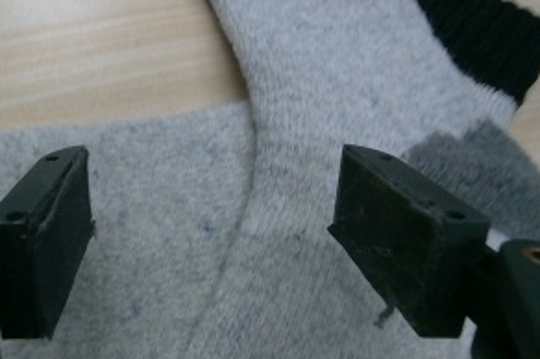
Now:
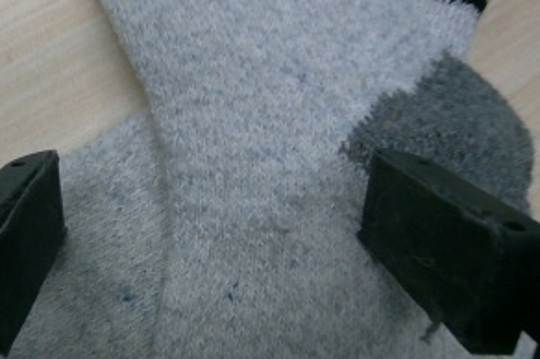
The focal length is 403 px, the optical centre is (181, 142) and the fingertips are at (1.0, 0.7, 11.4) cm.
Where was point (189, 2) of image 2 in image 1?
[294, 32]
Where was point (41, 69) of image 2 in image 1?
[159, 57]
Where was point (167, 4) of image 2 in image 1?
[278, 29]
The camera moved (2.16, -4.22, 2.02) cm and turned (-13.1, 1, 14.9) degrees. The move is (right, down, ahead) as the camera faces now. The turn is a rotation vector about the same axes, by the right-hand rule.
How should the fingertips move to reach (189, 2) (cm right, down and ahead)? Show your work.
Match in image 1: (294, 32)
Lens distortion: small
Without the rotation = (294, 32) rotated by (13.1, -1, -14.9) degrees = (250, -102)
Parallax in y = -102 - 2 = -104 px
Pixels from centre = -102 - 142 = -244 px
Depth = (focal length × move down - pixels from centre × move ahead) / parallax = (403 × (-4.22) - (-244) × 2.02) / (-104) = (-1700.66 - (-492.88)) / (-104) = -1207.78 / (-104) = 11.6 cm
Right of the camera = (x - centre x) × depth / focal length = (189 - 181) × 11.6 / 403 = 0.2 cm
Down from the camera = (y - centre y) × depth / focal length = (2 - 142) × 11.6 / 403 = -4.0 cm
From the fingertips = (right, down, depth) - fingertips = (0.2, -4.0, 11.6) - (1.0, 0.7, 11.4) = (-0.8, -4.7, 0.2) cm
Between the fingers? no
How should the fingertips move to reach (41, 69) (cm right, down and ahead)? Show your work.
Match in image 1: (159, 57)
Lens distortion: small
Without the rotation = (159, 57) rotated by (13.1, -1, -14.9) degrees = (115, -35)
Parallax in y = -35 - 69 = -104 px
Pixels from centre = -35 - 142 = -177 px
Depth = (focal length × move down - pixels from centre × move ahead) / parallax = (403 × (-4.22) - (-177) × 2.02) / (-104) = (-1700.66 - (-357.54)) / (-104) = -1343.12 / (-104) = 12.9 cm
Right of the camera = (x - centre x) × depth / focal length = (41 - 181) × 12.9 / 403 = -4.5 cm
Down from the camera = (y - centre y) × depth / focal length = (69 - 142) × 12.9 / 403 = -2.3 cm
From the fingertips = (right, down, depth) - fingertips = (-4.5, -2.3, 12.9) - (1.0, 0.7, 11.4) = (-5.5, -3.0, 1.5) cm
Between the fingers? no
